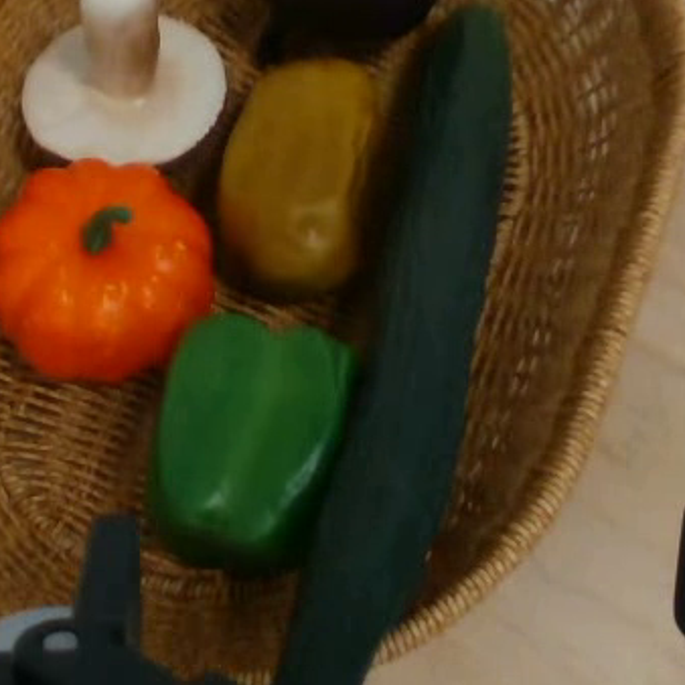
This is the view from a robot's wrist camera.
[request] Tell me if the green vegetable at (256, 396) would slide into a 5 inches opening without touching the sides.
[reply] Yes
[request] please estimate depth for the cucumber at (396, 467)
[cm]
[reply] About 36.3 centimetres
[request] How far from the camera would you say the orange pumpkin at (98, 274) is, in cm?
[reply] About 42.1 centimetres
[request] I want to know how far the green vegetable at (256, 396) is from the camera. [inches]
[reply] About 15.3 inches
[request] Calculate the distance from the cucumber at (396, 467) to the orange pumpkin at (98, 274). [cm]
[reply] About 12.7 centimetres
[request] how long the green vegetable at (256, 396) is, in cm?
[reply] About 7.8 centimetres
